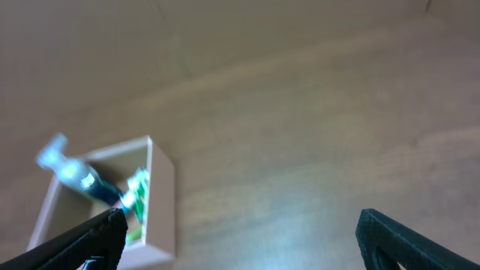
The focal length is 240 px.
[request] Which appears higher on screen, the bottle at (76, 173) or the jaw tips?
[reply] the bottle at (76, 173)
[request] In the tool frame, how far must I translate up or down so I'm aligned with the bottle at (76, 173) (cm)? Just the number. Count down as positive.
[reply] 15.9
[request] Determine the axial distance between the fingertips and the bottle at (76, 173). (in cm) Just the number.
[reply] 26.9
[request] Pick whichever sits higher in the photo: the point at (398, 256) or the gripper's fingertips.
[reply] the gripper's fingertips
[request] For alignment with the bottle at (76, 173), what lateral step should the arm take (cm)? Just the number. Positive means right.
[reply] -27.5
